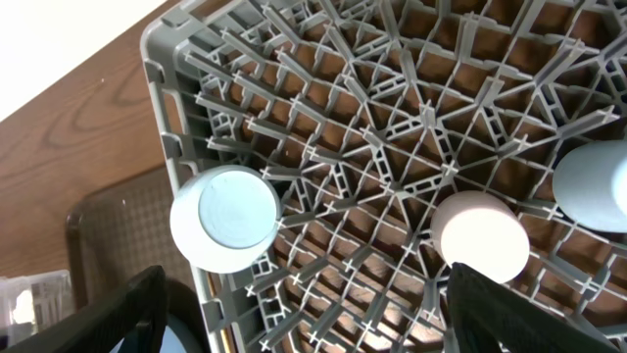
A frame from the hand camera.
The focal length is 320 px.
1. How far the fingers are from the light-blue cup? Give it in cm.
24.6 centimeters
